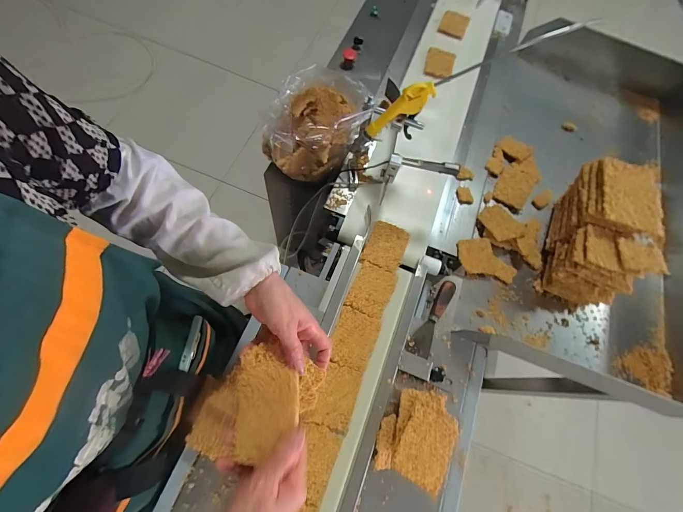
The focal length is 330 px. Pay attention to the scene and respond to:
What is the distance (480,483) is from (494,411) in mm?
235

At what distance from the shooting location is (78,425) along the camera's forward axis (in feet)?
0.786

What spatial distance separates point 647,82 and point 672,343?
0.621 metres

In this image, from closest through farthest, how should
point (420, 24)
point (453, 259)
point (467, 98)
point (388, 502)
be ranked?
point (388, 502) < point (453, 259) < point (467, 98) < point (420, 24)

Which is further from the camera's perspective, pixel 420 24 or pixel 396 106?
pixel 420 24

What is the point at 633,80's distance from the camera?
79.8 cm

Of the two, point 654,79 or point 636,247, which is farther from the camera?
point 654,79

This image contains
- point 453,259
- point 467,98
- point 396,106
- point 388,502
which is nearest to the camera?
point 388,502

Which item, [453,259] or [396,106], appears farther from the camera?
[453,259]

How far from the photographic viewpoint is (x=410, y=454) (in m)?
0.440

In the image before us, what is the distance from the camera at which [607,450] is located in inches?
49.26

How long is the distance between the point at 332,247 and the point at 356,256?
0.165ft

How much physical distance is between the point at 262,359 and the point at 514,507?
1.213 metres

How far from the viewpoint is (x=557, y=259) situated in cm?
57.5

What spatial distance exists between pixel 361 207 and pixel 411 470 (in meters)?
0.436

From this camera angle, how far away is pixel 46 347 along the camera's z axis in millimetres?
202

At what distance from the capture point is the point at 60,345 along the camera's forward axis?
0.212 m

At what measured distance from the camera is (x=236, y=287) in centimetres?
37.1

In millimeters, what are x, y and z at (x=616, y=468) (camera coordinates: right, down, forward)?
(1028, 794, 1225)

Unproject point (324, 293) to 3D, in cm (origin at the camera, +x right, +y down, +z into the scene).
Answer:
(-2.9, 6.4, 55.9)

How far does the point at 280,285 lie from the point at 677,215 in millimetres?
903

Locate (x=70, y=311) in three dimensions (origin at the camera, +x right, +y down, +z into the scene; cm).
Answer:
(-18.0, 3.6, 21.7)

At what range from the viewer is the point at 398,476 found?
482 millimetres
